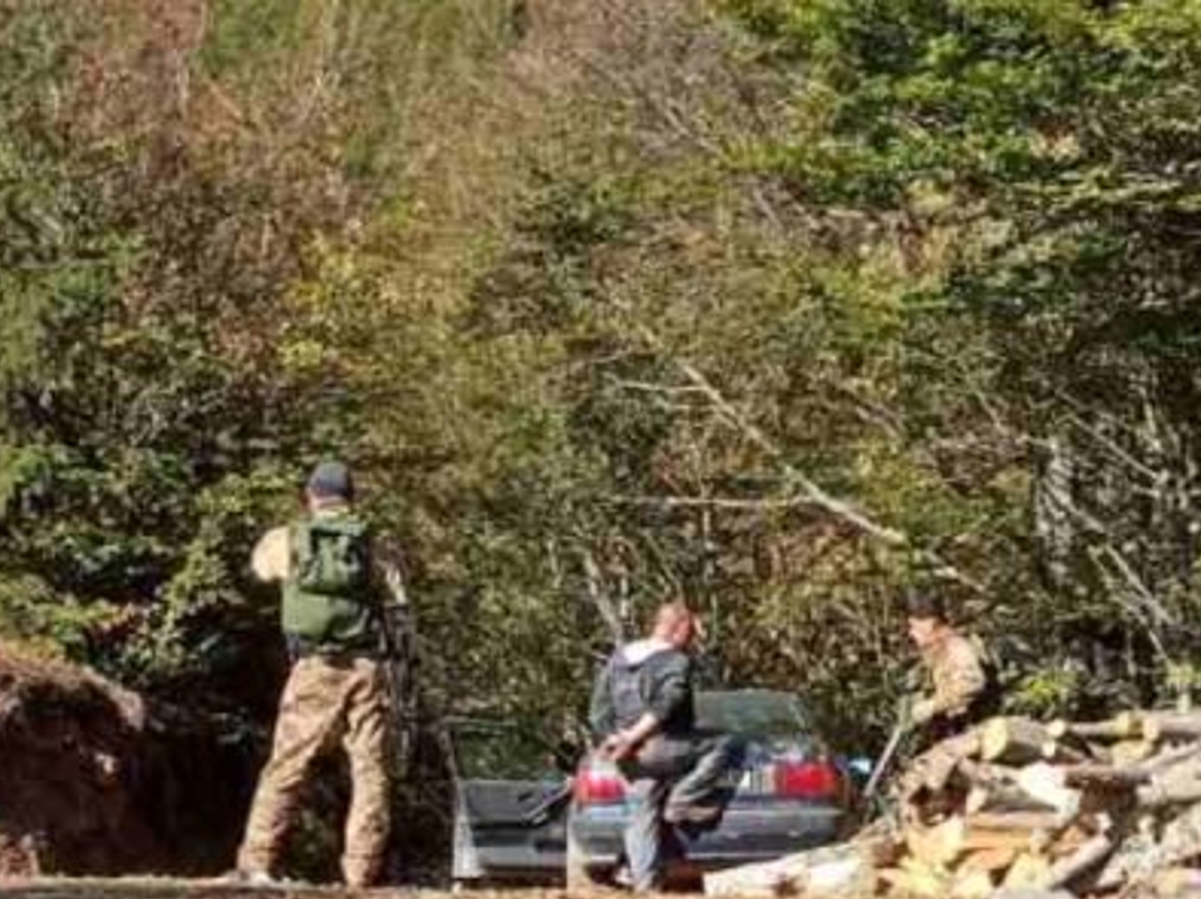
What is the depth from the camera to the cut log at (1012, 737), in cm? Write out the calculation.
Edge pixels: (980, 740), (1056, 740)
Actual size parallel to the image plane ≈ 37.7 cm
Apparent size = 1056 - 980 = 76 px
Focal length ≈ 2580 px
Depth = focal length × actual size / apparent size = 2580 × 37.7 / 76 = 1279.8 cm
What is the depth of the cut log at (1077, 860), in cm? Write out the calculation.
Edge pixels: (1047, 889), (1115, 839)
Actual size parallel to the image plane ≈ 38.2 cm
Apparent size = √((1115 - 1047)² + (889 - 839)²) = 84 px
Depth = focal length × actual size / apparent size = 2580 × 38.2 / 84 = 1173.3 cm
